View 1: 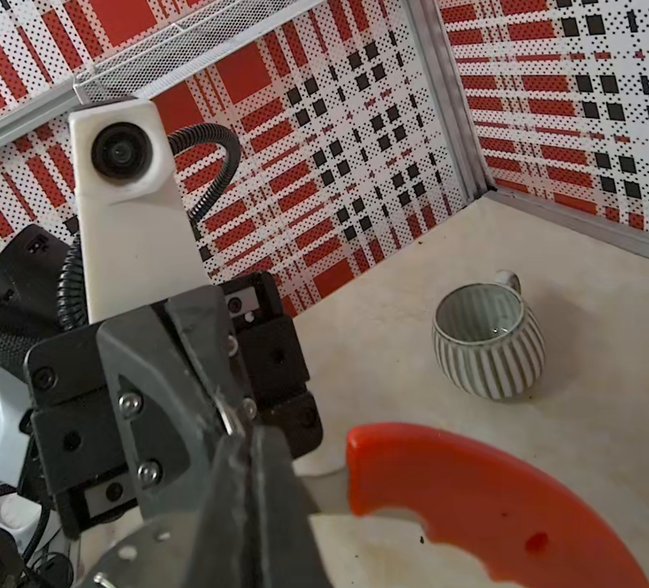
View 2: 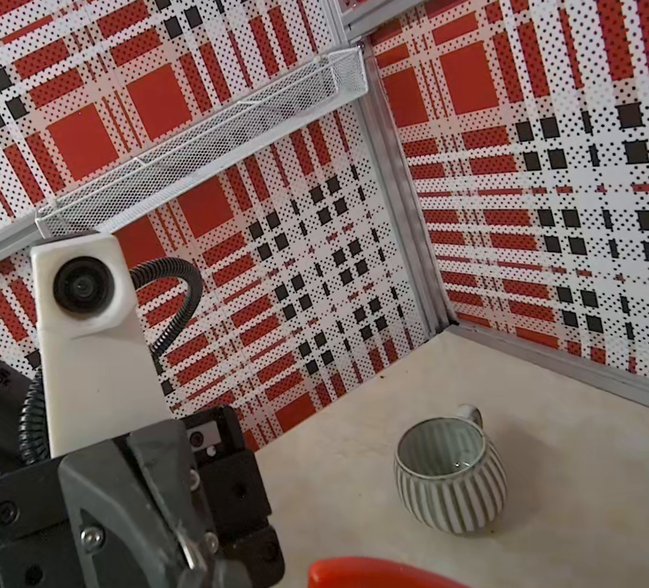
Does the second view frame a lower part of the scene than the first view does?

no

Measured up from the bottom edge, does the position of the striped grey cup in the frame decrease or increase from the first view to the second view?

decrease

